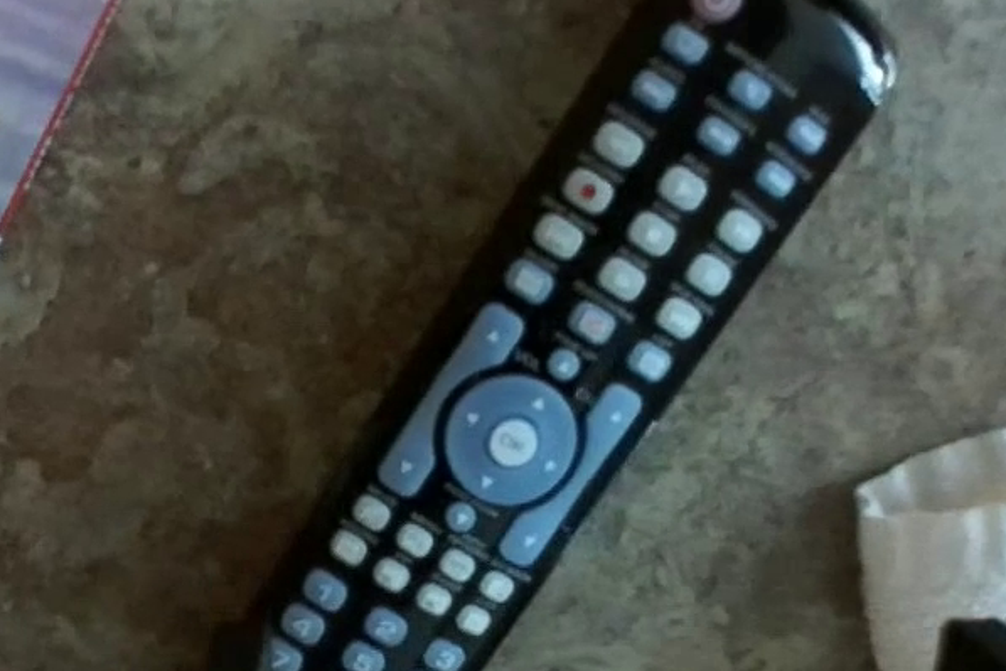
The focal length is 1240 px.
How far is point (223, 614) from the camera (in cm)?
26.8
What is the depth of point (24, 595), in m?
0.26
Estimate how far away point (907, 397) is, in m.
0.27
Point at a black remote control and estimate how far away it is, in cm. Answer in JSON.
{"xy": [742, 81], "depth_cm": 21.1}
